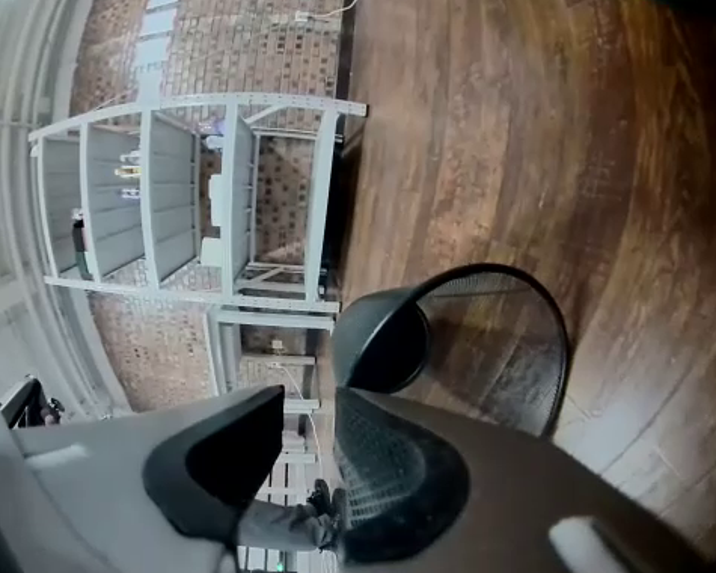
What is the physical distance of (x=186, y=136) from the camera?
0.926 meters

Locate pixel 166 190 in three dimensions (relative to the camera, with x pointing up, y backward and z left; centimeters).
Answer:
(50.1, -85.8, 96.3)

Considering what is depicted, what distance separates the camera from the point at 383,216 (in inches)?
25.89

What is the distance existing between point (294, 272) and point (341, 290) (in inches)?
21.39

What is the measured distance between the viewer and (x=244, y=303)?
39.76 inches

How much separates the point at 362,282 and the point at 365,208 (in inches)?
10.92

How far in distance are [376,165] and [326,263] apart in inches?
32.24

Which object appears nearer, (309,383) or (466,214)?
(466,214)

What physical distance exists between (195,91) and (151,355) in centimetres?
225.0

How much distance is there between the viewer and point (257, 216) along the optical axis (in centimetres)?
136.6

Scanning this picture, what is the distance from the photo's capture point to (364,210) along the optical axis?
33.14 inches

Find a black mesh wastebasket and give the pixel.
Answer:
[495,340]

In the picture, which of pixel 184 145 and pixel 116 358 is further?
pixel 116 358

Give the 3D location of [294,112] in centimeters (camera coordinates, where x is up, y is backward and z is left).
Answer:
(108.8, -116.3, 35.5)

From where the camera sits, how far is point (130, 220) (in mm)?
976

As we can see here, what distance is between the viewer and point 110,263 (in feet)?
2.767

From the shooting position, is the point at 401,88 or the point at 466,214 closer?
the point at 466,214

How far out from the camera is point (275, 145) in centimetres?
121.8
